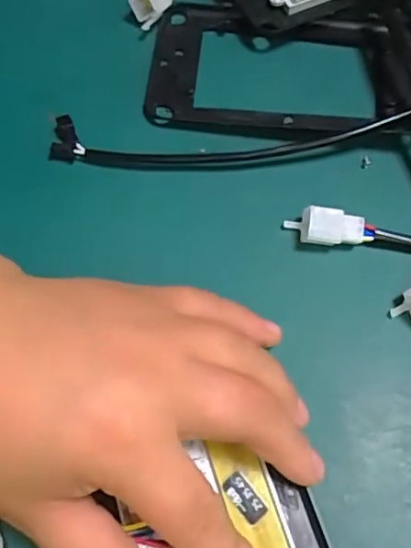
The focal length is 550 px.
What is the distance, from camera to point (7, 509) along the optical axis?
0.192m

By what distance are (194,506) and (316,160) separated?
18.4 centimetres

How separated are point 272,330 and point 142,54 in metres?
0.190

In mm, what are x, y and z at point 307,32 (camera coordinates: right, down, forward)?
(61, -145, 320)

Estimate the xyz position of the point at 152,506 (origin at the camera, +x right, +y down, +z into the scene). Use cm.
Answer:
(-1.7, 7.5, 18.6)

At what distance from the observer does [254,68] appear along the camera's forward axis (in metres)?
0.315

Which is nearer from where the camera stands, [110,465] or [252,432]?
[110,465]

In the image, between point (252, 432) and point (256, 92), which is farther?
point (256, 92)

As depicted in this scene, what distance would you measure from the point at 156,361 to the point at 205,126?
152 millimetres

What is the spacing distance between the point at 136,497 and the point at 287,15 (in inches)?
10.66

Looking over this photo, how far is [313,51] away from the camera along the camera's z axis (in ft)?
1.050

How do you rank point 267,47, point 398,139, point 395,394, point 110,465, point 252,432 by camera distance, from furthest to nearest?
point 267,47, point 398,139, point 395,394, point 252,432, point 110,465

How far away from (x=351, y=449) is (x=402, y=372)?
1.70 inches

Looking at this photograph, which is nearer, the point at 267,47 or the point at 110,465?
the point at 110,465

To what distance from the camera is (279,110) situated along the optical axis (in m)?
0.302

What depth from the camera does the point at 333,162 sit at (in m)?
0.295

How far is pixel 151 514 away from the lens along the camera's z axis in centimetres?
18.7

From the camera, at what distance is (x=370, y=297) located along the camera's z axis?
26.9cm

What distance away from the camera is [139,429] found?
18.3 centimetres

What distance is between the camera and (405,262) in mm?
273

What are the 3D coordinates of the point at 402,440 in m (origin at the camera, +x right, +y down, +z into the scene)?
(0.086, 0.073, 0.244)

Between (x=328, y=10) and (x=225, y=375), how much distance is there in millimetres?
233

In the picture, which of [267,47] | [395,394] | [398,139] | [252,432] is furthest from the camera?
[267,47]
